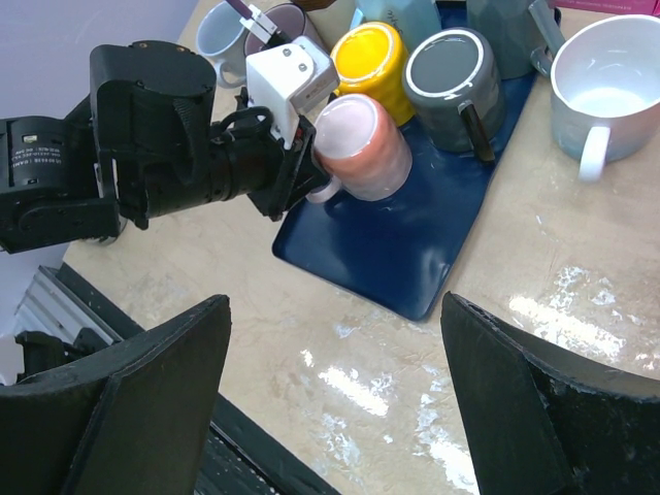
Will the fingertips go beyond the dark blue tray seen at (390,250) if the gripper is pushed forward 5 in? Answer yes or no.
No.
Given the dark grey mug seen at (452,85) and the yellow mug seen at (369,56), which one is closer to the end-effector's fingertips?
The dark grey mug.
Tell me whether the pink mug seen at (361,146) needs to go down or up in the image to reach the yellow mug seen at (369,56).
Up.
fingertips to the right of the dark blue tray seen at (390,250)? Answer yes or no.
No.
Is advancing the gripper 5.7 in enough to take its fingertips past the pink mug seen at (361,146)? Answer yes or no.
No.
